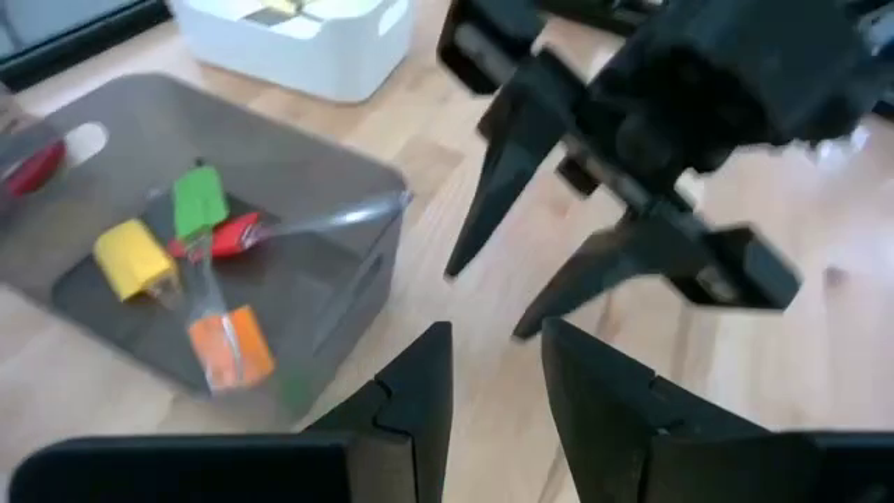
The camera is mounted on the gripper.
how much do we shift the wrist sideways to center the fingers on the smoky translucent plastic tray at (302, 210)
Answer in a sentence.
=> The left-right offset of the smoky translucent plastic tray at (302, 210) with respect to the end effector is 4.4 inches left.
What is the remaining forward travel for the fingers to reach the smoky translucent plastic tray at (302, 210)? Answer in a sentence.
=> Counting only the direction the gripper points, the smoky translucent plastic tray at (302, 210) is ahead of the jaw tips by 8.0 inches.
